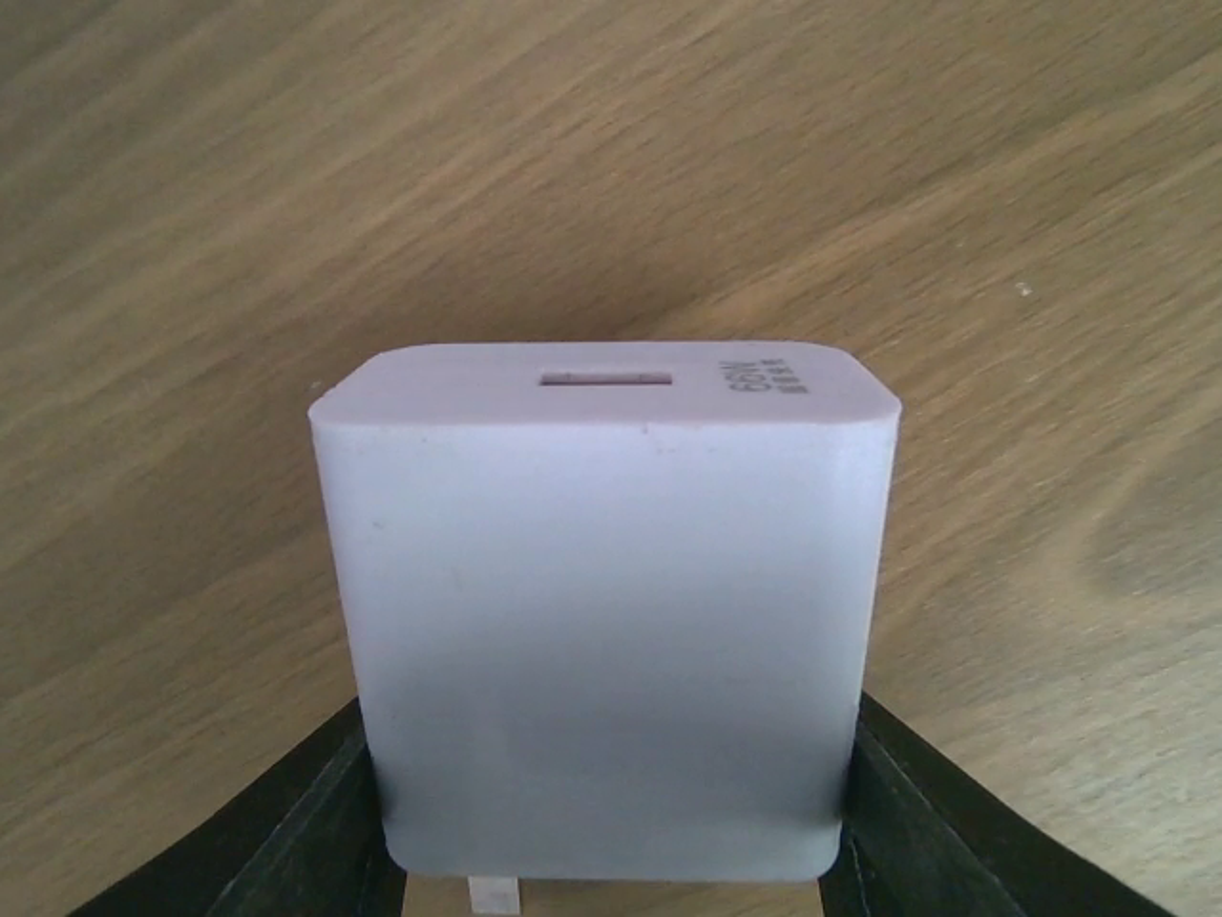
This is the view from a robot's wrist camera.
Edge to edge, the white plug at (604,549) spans 0.05 m.
